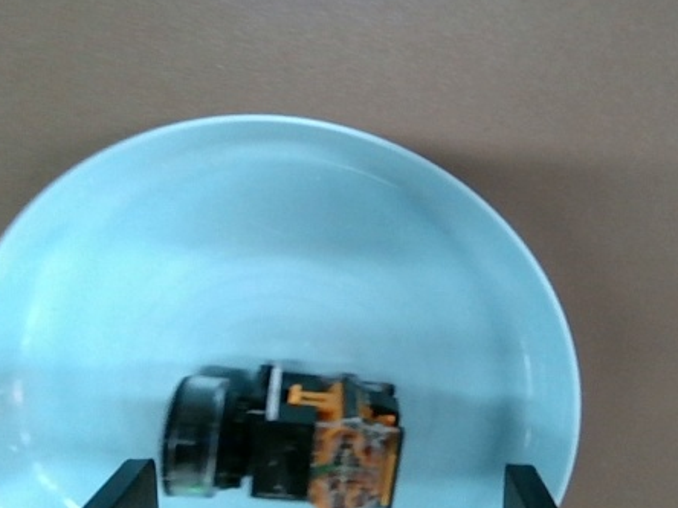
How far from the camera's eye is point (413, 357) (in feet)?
0.612

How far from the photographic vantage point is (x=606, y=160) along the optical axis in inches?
6.66

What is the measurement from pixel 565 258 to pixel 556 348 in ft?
0.095

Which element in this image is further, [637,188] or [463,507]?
[463,507]

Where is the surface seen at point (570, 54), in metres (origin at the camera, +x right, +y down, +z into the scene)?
(0.065, -0.056, 0.163)

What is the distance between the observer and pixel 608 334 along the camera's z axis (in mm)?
182

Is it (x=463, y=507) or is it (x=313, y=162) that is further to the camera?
(x=463, y=507)

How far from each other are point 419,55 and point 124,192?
92 millimetres

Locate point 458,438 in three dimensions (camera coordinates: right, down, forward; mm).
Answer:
(39, 60, 190)

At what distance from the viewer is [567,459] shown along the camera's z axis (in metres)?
0.170

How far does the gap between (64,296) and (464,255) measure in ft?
0.398

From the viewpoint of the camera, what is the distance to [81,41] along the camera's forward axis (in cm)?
16.9

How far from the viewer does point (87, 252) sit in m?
0.179

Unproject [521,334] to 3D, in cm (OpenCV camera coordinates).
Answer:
(5.5, 2.4, 17.4)

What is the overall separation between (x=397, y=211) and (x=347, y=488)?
81mm

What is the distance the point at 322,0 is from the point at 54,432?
157 millimetres

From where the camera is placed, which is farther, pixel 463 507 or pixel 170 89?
pixel 463 507

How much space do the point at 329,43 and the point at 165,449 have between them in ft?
0.399

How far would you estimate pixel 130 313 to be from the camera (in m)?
0.187

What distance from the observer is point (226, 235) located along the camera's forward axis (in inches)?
7.07

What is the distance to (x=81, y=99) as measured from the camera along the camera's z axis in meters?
0.173
